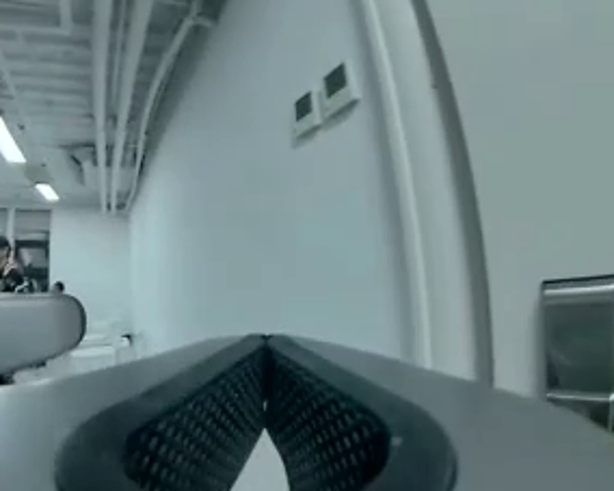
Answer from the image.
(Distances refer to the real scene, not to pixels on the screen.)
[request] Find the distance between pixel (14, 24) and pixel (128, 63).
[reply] Estimated: 58.5 centimeters.
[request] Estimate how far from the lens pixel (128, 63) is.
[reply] Its depth is about 130.1 centimeters.
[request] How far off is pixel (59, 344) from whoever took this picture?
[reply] Approximately 10.8 centimeters.
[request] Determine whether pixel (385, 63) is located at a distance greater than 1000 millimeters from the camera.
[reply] No.
